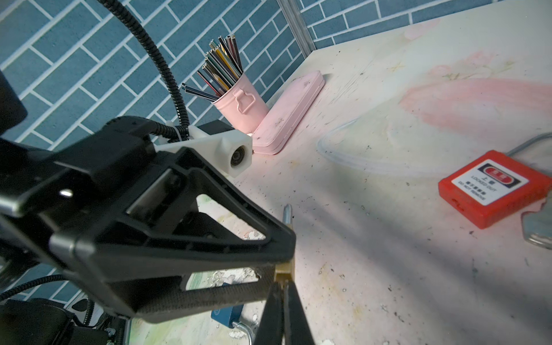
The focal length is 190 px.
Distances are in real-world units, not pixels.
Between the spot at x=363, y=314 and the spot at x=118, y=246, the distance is 172 mm.
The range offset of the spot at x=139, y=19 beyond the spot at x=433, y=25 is 104 mm.
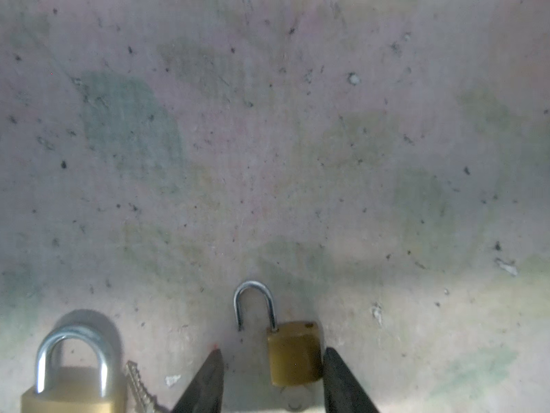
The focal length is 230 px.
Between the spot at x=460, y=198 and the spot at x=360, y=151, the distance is 47 mm.
